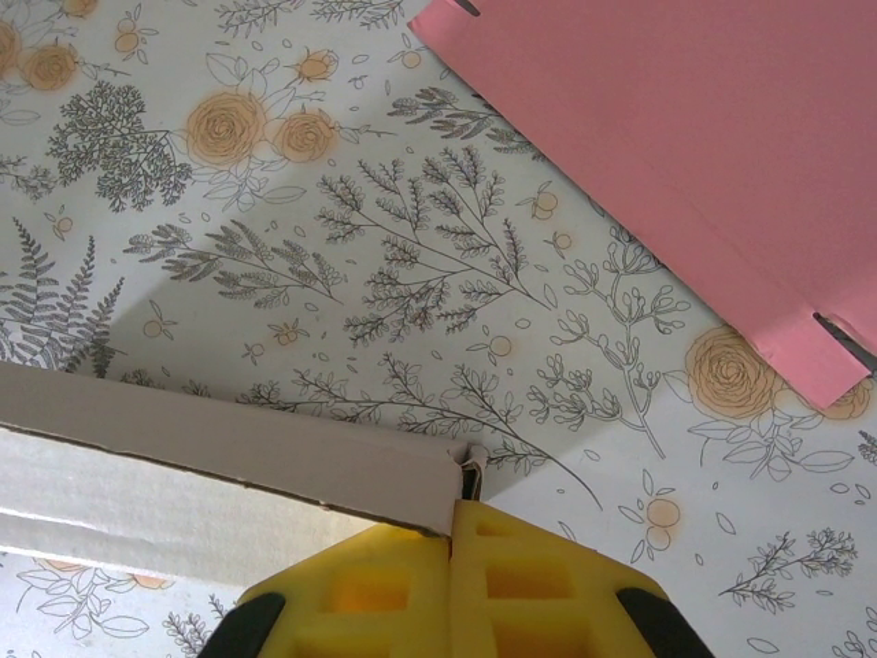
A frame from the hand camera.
Of two statements, 'the pink cardboard at (714,122) is left of the centre' and 'the pink cardboard at (714,122) is right of the centre', which is true, the first or the second?
The second.

The box at (129,479) sits toward which compass direction, west or east, if this photo was taken with the camera level and looking north?
West.

Assuming x increases rightward, does the pink cardboard at (714,122) have a smaller x-coordinate than the image's centre pixel?
No.

